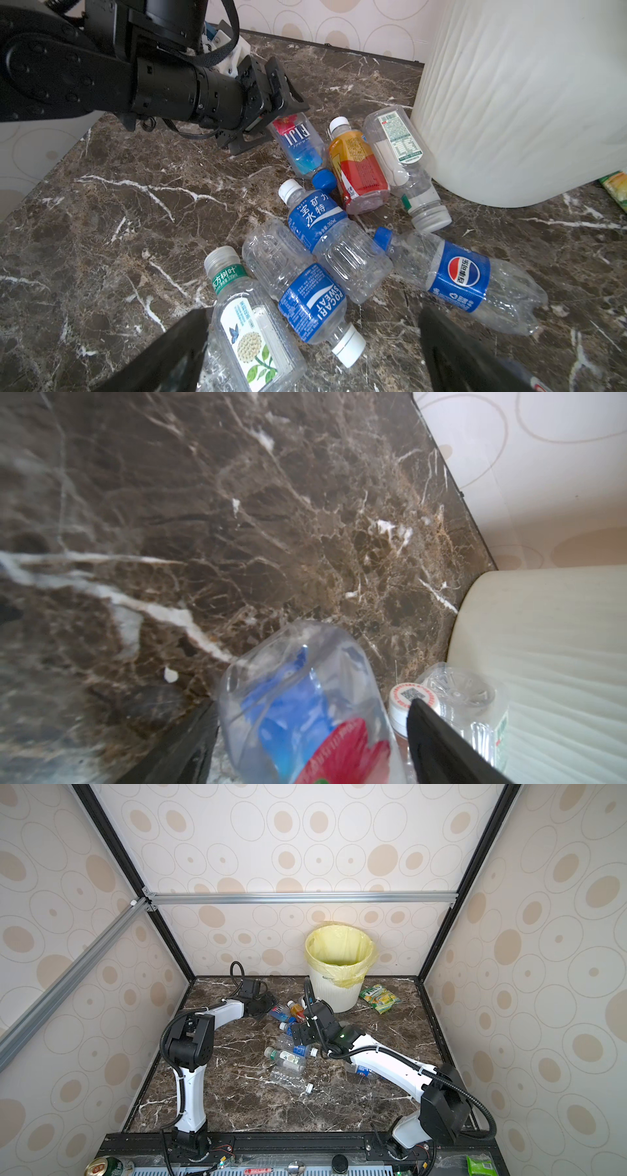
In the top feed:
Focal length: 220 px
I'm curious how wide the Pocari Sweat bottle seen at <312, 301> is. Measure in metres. My estimate is 0.06m.
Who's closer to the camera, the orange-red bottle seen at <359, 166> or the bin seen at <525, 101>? Going with the bin.
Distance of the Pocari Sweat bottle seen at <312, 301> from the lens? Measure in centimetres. That's 21cm.
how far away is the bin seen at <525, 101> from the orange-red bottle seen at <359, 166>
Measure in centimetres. It's about 15cm.
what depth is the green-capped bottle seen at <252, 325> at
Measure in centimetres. Looks like 21cm.
